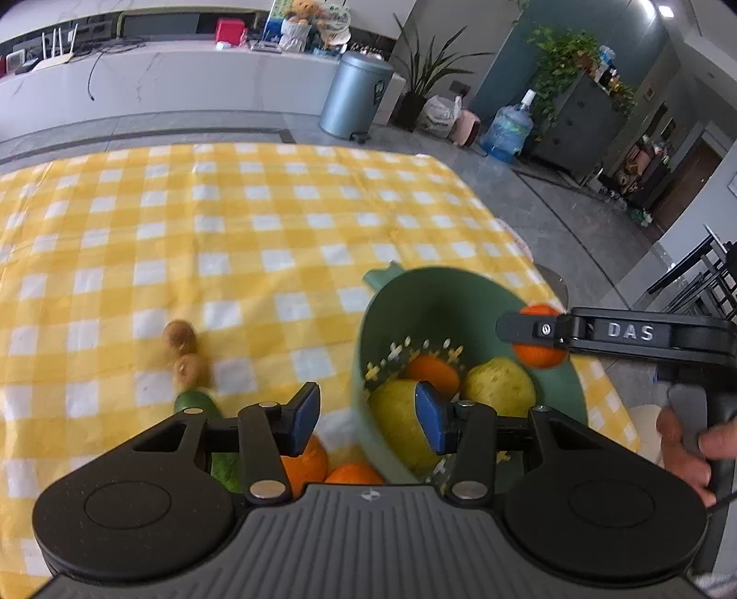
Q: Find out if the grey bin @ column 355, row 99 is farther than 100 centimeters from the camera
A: Yes.
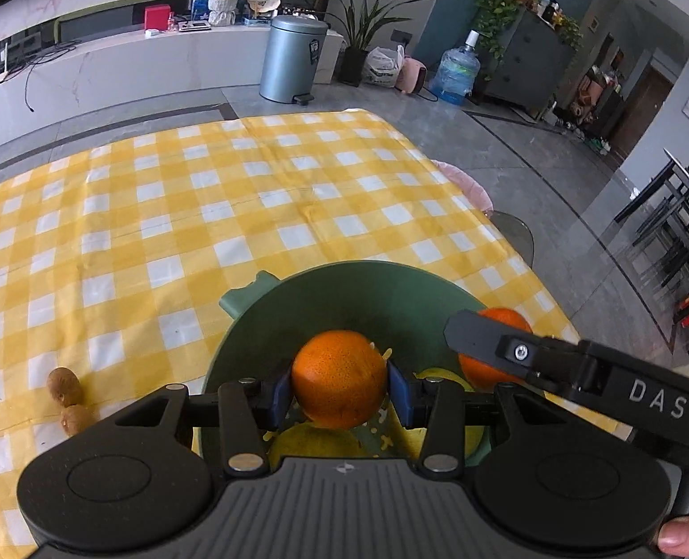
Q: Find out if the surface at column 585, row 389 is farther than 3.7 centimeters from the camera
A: Yes.
